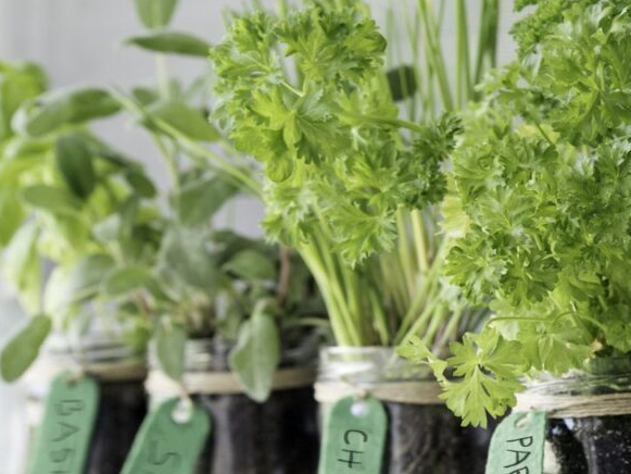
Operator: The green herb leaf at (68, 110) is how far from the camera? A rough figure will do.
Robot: About 1.00 meters.
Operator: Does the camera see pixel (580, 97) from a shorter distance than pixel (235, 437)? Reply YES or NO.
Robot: YES.
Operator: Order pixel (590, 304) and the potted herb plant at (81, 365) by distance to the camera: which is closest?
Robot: Pixel (590, 304).
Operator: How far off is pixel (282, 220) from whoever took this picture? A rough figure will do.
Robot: About 0.84 meters.
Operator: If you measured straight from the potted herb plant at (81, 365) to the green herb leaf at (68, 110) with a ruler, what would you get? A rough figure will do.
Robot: About 0.13 meters.
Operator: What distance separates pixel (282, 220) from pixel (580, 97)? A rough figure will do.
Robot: About 0.15 meters.
